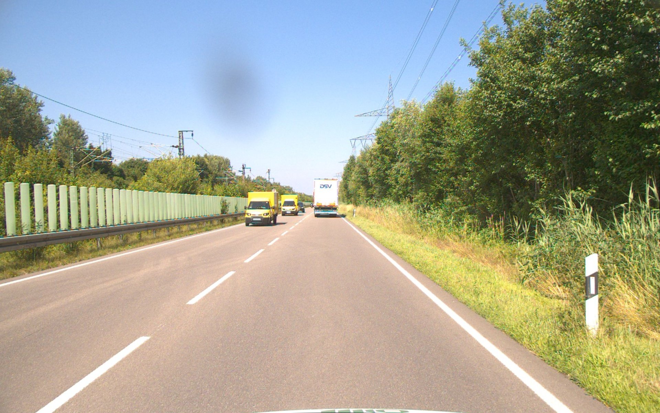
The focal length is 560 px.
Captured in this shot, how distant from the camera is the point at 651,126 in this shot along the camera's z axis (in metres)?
10.7

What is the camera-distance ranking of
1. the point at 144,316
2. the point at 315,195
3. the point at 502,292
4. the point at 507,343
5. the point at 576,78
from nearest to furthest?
the point at 507,343 → the point at 144,316 → the point at 502,292 → the point at 576,78 → the point at 315,195

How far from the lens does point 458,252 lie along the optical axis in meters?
17.2

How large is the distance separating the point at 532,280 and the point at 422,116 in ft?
67.6

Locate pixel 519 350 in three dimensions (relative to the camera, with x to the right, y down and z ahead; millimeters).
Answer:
(1948, 1486, 5887)

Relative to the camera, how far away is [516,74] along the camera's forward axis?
1596 centimetres

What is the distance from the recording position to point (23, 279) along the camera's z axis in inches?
435

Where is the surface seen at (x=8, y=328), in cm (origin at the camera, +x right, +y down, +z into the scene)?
(-406, 148, 689)

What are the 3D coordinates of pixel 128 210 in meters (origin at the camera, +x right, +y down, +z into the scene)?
(-7.77, 0.25, 20.80)

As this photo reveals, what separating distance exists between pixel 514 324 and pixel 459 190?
77.4ft

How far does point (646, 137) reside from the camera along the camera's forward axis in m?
11.6

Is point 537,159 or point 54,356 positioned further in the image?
point 537,159

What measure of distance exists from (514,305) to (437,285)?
2861 millimetres

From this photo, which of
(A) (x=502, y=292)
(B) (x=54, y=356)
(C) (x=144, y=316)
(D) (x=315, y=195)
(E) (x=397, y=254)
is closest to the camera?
(B) (x=54, y=356)

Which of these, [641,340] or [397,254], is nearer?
[641,340]

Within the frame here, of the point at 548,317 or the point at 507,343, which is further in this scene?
the point at 548,317

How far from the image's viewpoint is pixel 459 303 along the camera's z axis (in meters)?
8.63

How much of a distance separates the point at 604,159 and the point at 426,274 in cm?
477

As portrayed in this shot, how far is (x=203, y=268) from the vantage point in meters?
13.0

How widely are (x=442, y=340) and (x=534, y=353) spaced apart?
975mm

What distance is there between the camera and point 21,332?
21.6ft

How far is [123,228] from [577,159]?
1458cm

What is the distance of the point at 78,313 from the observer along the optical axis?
772 centimetres
